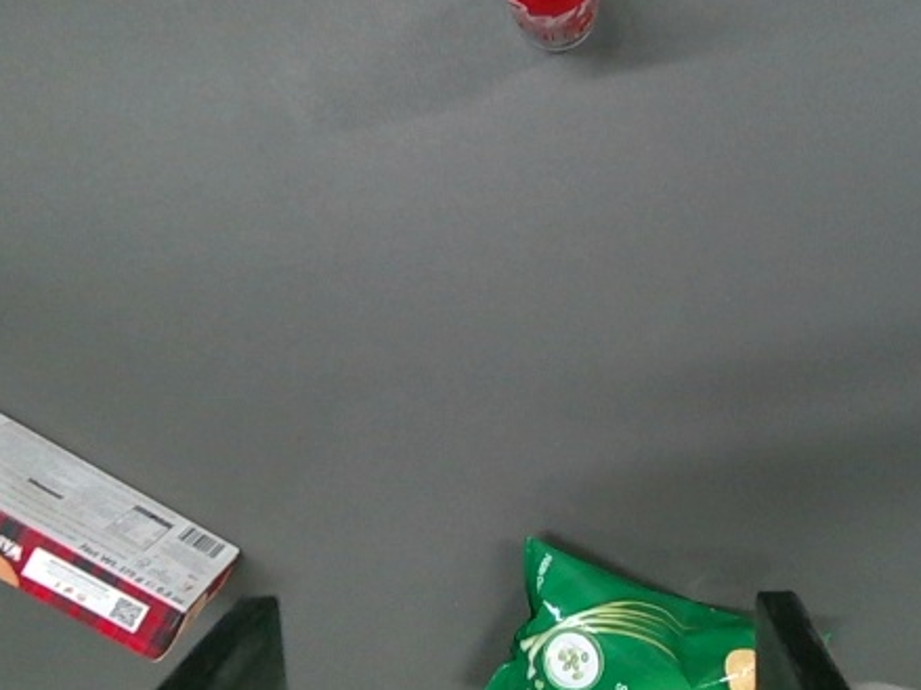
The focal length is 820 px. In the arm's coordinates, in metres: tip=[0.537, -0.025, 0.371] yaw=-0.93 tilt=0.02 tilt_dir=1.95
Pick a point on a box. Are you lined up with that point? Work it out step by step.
Box: pixel (53, 516)
Going straight down, the gripper lands at: (561, 325)
Error right in the picture ~ -0.303 m
Error up in the picture ~ -0.105 m
Picture right, in the arm's axes = (cos(yaw), sin(yaw)) = (cos(-0.93), sin(-0.93)) = (0.598, -0.802)
Picture up, in the arm's axes = (-sin(yaw), cos(yaw)) = (0.802, 0.598)
Move = error right * picture right + error up * picture up = -0.303 * (0.598, -0.802) + (-0.105) * (0.802, 0.598) = (-0.265, 0.180) m
New position = tip + move = (0.537, -0.025) + (-0.265, 0.180) = (0.272, 0.155) m
Length of the move = sqrt((-0.265)**2 + 0.180**2) = 0.320 m
Lined up (within 0.02 m)? 0.320 >= 0.02, so no
